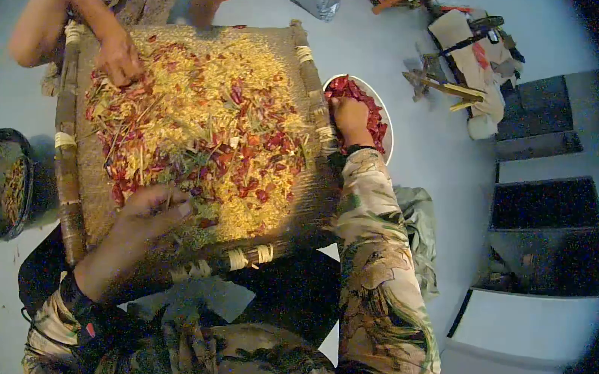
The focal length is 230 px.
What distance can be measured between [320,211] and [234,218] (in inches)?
7.09

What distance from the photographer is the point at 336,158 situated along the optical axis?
49.8 centimetres

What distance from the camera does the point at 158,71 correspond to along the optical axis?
0.387m

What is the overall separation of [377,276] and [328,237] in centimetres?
21.5

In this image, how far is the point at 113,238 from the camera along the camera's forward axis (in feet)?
1.026

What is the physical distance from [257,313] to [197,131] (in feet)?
1.207

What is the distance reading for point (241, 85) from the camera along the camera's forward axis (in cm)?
47.0

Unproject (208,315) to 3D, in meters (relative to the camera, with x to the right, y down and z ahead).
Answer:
(-0.154, 0.226, 0.337)

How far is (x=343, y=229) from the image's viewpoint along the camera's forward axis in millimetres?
357

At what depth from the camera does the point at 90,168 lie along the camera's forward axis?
0.977 ft

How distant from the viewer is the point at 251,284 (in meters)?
0.383

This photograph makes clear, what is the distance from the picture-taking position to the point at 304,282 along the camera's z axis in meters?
0.420

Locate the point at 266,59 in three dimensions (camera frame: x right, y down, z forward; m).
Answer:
(-0.078, -0.330, 0.527)

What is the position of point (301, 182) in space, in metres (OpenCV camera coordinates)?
(0.005, -0.009, 0.514)

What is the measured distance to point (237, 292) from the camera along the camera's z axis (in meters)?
0.365
